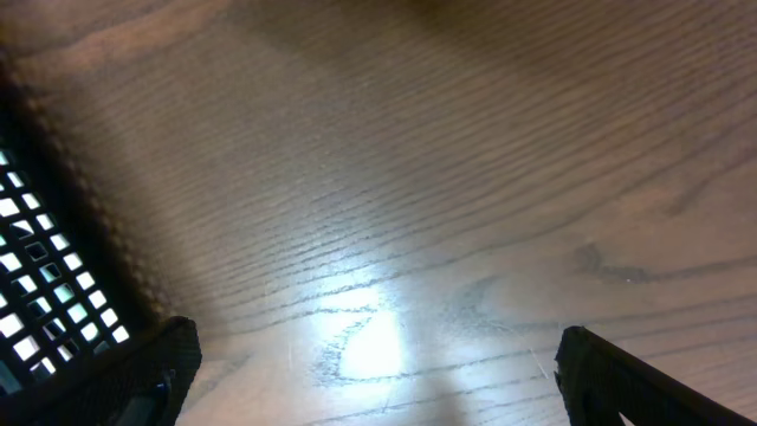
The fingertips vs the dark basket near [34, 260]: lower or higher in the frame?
lower
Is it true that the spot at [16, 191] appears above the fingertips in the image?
yes
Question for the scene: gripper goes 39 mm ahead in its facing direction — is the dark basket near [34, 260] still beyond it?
yes
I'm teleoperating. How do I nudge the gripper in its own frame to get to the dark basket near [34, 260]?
left 16.7 cm, down 2.8 cm and forward 8.6 cm
